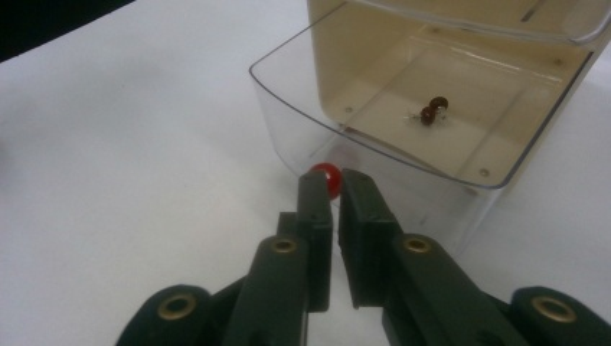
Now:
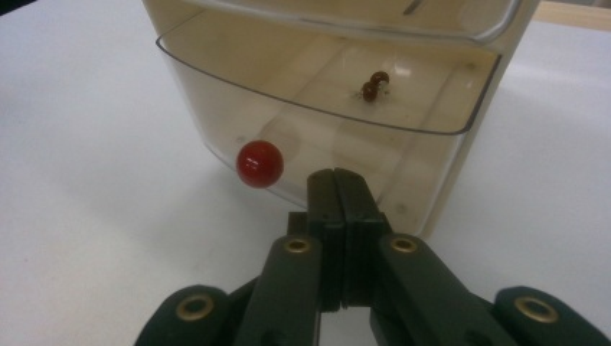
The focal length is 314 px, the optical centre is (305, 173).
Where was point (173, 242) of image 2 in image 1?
[291, 185]
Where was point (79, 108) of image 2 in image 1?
[208, 78]
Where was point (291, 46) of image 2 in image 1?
[393, 36]
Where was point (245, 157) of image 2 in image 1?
moved
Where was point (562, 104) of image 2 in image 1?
out of view
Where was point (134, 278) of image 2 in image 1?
[264, 207]
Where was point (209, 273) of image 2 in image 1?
hidden
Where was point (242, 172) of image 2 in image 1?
moved
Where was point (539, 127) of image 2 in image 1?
out of view
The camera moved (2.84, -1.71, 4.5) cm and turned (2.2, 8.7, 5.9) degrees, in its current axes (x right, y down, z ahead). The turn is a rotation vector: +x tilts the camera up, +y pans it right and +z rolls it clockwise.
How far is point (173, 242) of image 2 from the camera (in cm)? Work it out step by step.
Match in image 1: (291, 185)
Lens distortion: small
Corrected for the turn = (291, 185) rotated by (-2.2, -8.7, -5.9) degrees = (244, 201)
Shift in x = 244 - 173 = 71 px
Pixels from centre = 244 - 305 = -61 px
Depth = (focal length * move right - pixels from centre * move ahead) / shift = (314 * 2.84 - (-61) * 4.5) / 71 = (891.76 - (-274.5)) / 71 = 1166.26 / 71 = 16.4 cm
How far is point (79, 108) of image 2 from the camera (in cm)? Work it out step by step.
Match in image 1: (208, 78)
Lens distortion: small
Corrected for the turn = (208, 78) rotated by (-2.2, -8.7, -5.9) degrees = (145, 99)
Shift in x = 145 - 79 = 66 px
Pixels from centre = 145 - 305 = -160 px
Depth = (focal length * move right - pixels from centre * move ahead) / shift = (314 * 2.84 - (-160) * 4.5) / 66 = (891.76 - (-720)) / 66 = 1611.76 / 66 = 24.4 cm
